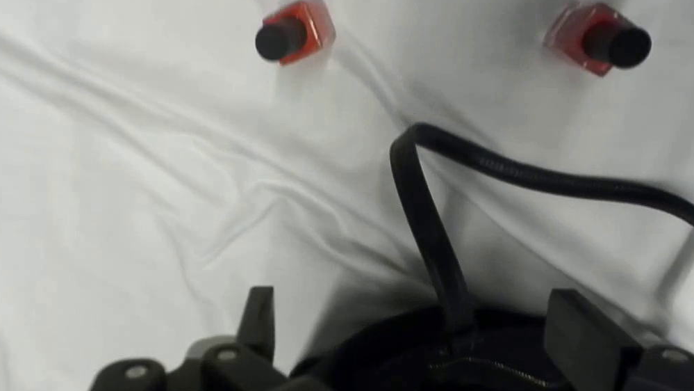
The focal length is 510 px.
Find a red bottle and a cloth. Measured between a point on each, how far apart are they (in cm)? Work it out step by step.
Red bottle: pixel (296, 33), depth: about 26.1 cm
Cloth: pixel (123, 174), depth: about 37.7 cm
Difference across the image: about 14.5 cm
Depth difference = 37.7 - 26.1 = 11.6 cm
Total distance = sqrt(difference across the image^2 + depth difference^2) = sqrt(14.5^2 + 11.6^2) = 18.6 cm
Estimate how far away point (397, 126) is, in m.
0.331
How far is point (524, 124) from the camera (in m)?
0.319
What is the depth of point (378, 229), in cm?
35.6
